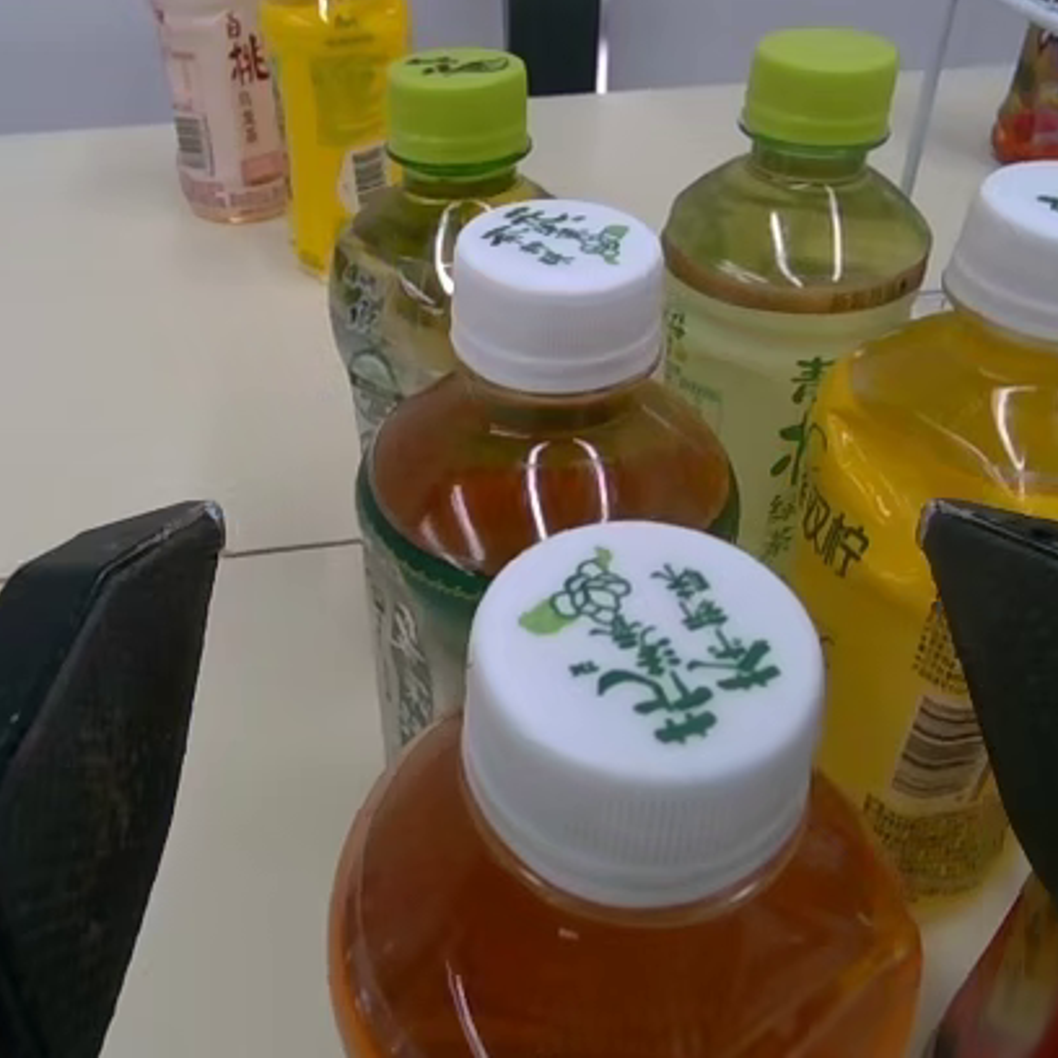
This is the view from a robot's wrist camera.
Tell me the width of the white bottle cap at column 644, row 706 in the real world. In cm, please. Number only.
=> 2.8
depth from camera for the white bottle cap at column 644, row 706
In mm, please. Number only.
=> 78
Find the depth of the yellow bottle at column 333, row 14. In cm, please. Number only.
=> 38.5
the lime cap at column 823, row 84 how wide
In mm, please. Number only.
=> 27
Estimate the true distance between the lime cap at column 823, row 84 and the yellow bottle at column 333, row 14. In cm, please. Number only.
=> 24.2
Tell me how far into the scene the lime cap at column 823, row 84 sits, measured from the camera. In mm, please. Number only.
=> 199
